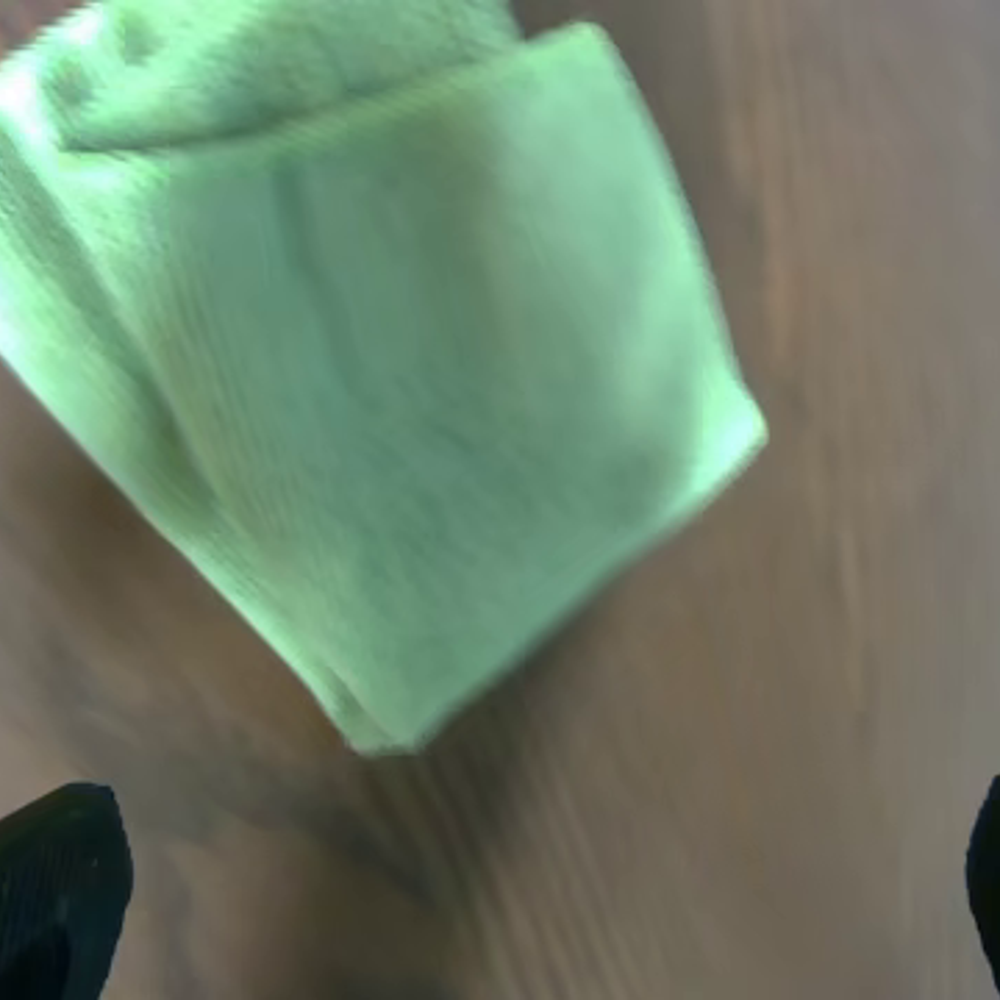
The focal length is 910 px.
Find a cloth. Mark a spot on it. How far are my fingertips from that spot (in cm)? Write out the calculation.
Where the fingertips would meet: pixel (524, 821), depth ~ 9.5 cm
Cloth: pixel (298, 226), depth ~ 15.5 cm
Ahead = object depth - fingertip depth = 15.5 - 9.5 = 6.0 cm
Right of the fingertips ~ -3.9 cm
Down from the fingertips ~ -8.1 cm
Total distance = sqrt(ahead**2 + right**2 + down**2) = sqrt(6.0**2 + (-3.9)**2 + (-8.1)**2) = 10.8 cm
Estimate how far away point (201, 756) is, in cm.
20.2
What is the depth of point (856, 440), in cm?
33.3
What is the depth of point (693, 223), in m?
0.260
